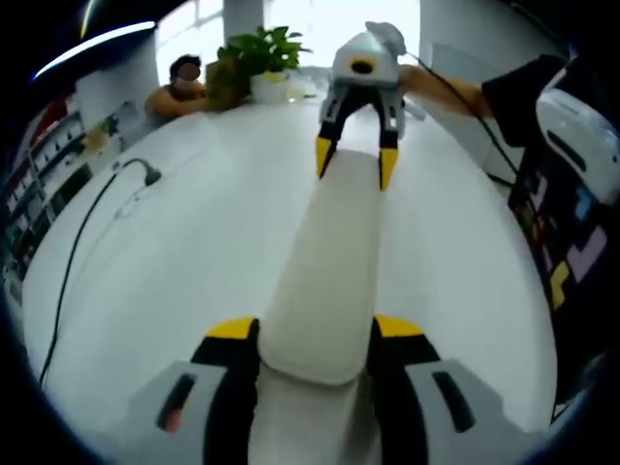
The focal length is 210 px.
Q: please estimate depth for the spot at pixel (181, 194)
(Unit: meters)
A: About 0.231 meters.
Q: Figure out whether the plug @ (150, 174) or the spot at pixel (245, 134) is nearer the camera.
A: That's the plug @ (150, 174).
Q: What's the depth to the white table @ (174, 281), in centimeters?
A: Maybe 13.9 centimeters.
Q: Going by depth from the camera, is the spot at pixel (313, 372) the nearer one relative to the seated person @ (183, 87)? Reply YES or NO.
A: YES
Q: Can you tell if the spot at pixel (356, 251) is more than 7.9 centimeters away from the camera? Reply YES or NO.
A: YES
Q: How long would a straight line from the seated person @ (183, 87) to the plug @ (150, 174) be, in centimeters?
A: Around 99.2 centimeters.
